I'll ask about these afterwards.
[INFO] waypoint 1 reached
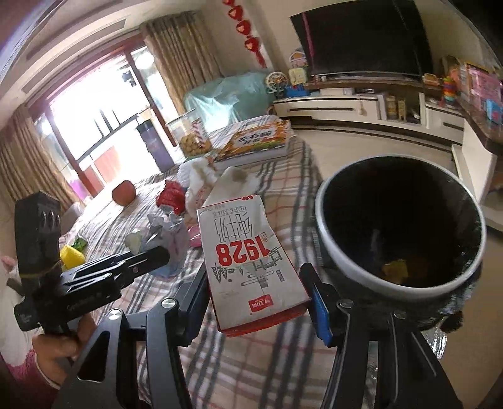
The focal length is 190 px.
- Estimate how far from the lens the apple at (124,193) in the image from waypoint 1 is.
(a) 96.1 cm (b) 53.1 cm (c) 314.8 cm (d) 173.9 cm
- (b)
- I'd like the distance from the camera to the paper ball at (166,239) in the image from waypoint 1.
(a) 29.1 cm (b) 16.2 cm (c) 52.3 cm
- (b)
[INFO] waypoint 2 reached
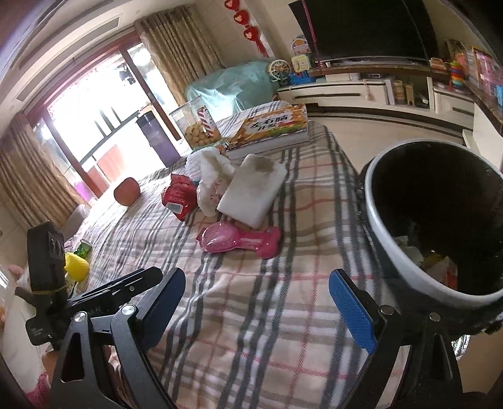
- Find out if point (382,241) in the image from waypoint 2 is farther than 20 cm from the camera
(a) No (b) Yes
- (a)
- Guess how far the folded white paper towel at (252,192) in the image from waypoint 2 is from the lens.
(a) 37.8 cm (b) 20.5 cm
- (b)
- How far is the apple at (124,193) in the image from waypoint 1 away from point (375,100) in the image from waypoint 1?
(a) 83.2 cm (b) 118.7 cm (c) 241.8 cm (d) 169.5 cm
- (d)
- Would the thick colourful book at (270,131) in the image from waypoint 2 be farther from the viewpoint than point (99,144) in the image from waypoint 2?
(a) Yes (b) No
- (b)
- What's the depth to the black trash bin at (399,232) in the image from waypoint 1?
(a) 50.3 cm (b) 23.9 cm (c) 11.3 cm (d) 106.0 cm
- (b)
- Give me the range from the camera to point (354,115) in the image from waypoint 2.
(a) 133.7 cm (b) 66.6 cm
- (a)
